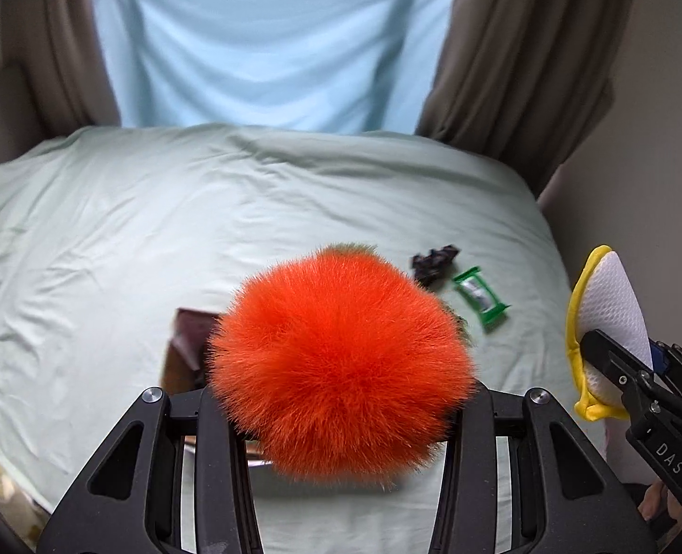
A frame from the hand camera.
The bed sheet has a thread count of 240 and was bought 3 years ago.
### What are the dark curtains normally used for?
Blocking out light

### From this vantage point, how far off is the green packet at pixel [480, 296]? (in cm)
Approximately 50.0 cm.

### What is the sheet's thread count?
240

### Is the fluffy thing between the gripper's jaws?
Yes, the gripper's jaws are on either side of it.

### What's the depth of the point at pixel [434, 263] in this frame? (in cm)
Approximately 51.5 cm.

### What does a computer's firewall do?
It filters network traffic to block unwanted connections.

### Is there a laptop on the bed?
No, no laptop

